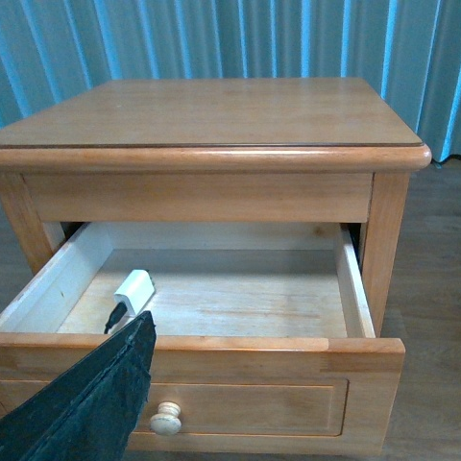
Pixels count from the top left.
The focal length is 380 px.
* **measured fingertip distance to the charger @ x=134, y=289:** 388 mm
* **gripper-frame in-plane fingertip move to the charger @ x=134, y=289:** left: 172 mm; down: 209 mm
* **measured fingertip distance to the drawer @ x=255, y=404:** 240 mm
